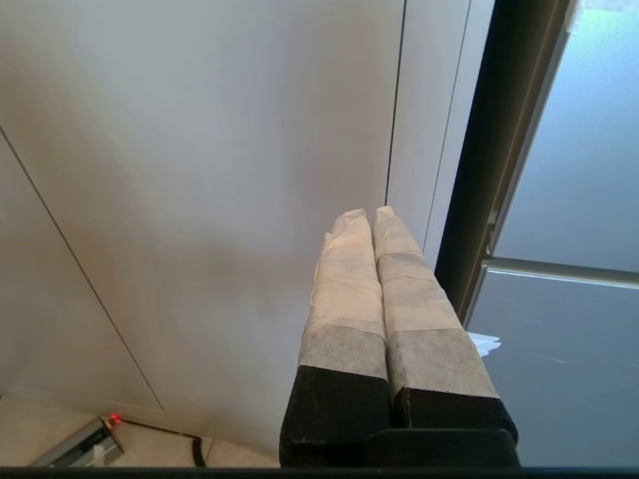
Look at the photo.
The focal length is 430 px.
Operator: What's the distance to the surface at (243, 151) from the camera position in cm? Reply in plain English.
Robot: The camera is separated from the surface at (243, 151) by 47.6 cm.
Operator: Looking at this photo, would you say the surface at (154, 444) is nearer to the camera than the surface at (241, 67)? (Y/N)
Robot: N.
Operator: Depth ordering question: the surface at (296, 274) in front of the surface at (222, 61) relative to the camera? (Y/N)
Robot: N.
Operator: Quick one: depth of the surface at (449, 24) in cm? Reply in plain English.
Robot: The distance from the camera to the surface at (449, 24) is 35.1 cm.
Operator: Can you tell how far the surface at (261, 413) is from the camera in cm? Reply in plain English.
Robot: The surface at (261, 413) lies at roughly 91.5 cm from the camera.
